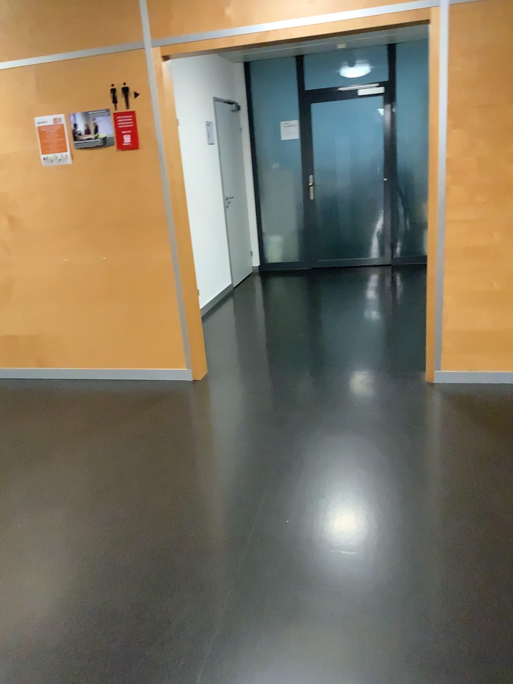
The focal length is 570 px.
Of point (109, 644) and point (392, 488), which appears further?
point (392, 488)

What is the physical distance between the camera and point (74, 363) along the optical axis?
4.05m

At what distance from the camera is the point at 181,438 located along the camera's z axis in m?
3.06

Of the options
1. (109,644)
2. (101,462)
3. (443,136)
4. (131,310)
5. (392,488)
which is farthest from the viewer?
(131,310)

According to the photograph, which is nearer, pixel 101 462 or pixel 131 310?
pixel 101 462

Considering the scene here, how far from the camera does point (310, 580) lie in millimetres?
1939

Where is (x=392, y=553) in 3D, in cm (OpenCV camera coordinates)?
(49, 79, 203)

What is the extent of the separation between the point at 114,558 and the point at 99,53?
2.82m

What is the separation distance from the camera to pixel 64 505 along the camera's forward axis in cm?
252

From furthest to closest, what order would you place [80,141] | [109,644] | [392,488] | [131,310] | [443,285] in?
[131,310] → [80,141] → [443,285] → [392,488] → [109,644]

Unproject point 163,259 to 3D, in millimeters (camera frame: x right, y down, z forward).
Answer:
(-593, -484, 3631)

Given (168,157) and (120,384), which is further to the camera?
(120,384)

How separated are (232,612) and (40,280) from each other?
2816mm

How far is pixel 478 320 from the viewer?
3.33m

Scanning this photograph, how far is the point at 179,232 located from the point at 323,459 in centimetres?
176

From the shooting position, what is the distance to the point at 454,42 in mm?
2922

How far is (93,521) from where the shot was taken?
7.81 ft

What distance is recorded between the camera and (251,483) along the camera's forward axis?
8.41 ft

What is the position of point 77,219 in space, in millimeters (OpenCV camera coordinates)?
(-1164, -755, 3699)

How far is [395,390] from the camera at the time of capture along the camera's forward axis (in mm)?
3441

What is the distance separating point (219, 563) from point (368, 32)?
278 cm

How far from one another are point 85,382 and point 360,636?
2.79 m

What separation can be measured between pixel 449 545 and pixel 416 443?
772 millimetres
